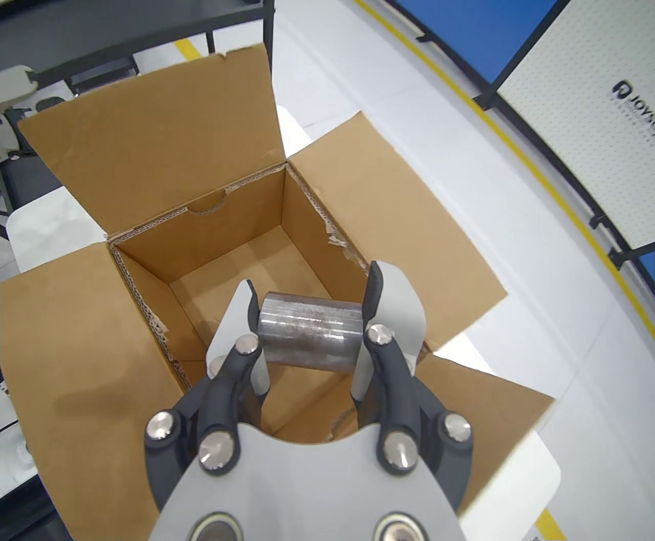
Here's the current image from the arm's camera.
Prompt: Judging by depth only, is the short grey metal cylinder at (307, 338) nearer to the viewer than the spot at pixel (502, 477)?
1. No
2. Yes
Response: 2. Yes

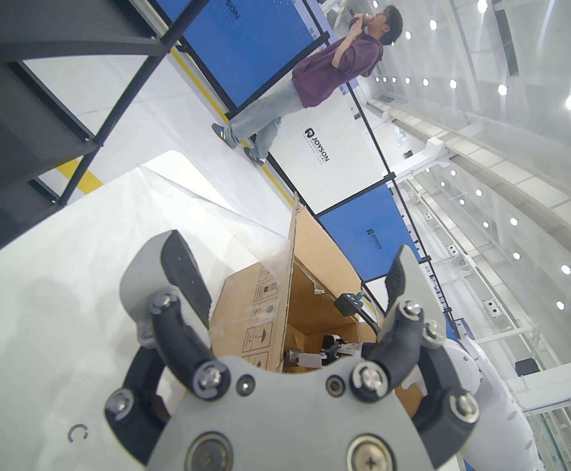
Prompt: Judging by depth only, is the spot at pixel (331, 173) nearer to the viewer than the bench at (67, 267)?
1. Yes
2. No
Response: 2. No

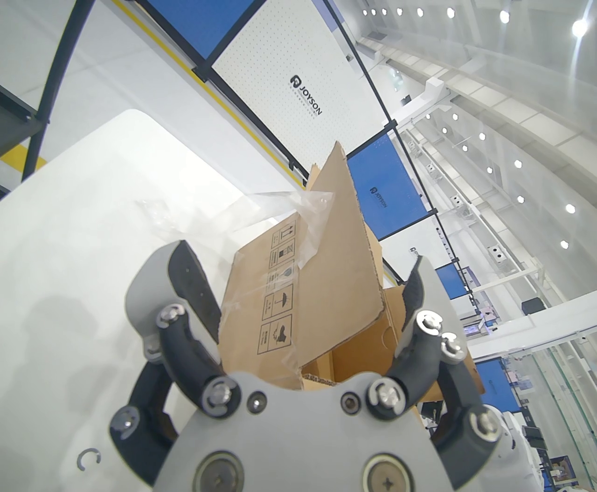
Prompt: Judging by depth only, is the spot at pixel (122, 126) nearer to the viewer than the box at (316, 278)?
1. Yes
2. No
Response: 2. No

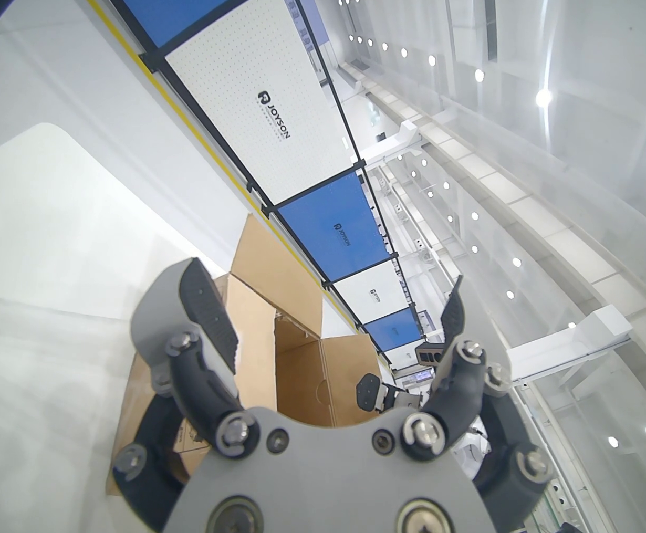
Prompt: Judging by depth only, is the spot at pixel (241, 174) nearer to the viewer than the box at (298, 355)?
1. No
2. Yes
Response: 1. No

